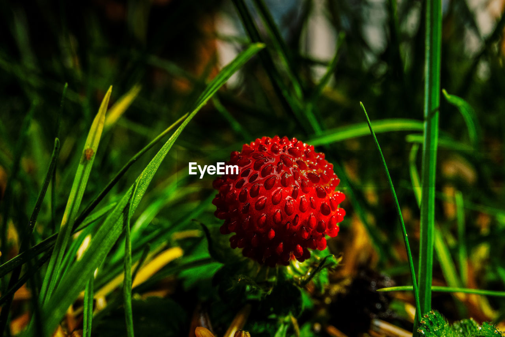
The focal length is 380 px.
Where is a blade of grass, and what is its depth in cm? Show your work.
Position in the image: (74, 201)
Opposite edges: (42, 303), (110, 86)
Apparent size = sqrt((110 - 42)**2 + (303 - 86)**2) = 227 px
Actual size ~ 2.3 cm
Depth = focal length * actual size / apparent size = 380 * 2.3 / 227 = 3.9 cm
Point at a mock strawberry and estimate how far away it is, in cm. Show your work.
Position in the image: (279, 200)
Opposite edges: (261, 138), (298, 260)
Apparent size = sqrt((298 - 261)**2 + (260 - 138)**2) = 127 px
Actual size ~ 1.2 cm
Depth = focal length * actual size / apparent size = 380 * 1.2 / 127 = 3.6 cm
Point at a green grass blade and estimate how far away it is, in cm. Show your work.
Position in the image: (399, 215)
Opposite edges: (362, 103), (420, 317)
Apparent size = sqrt((420 - 362)**2 + (317 - 103)**2) = 222 px
Actual size ~ 2.0 cm
Depth = focal length * actual size / apparent size = 380 * 2.0 / 222 = 3.4 cm
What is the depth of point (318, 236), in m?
0.04
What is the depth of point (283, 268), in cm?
3.9
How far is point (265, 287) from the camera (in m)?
0.04
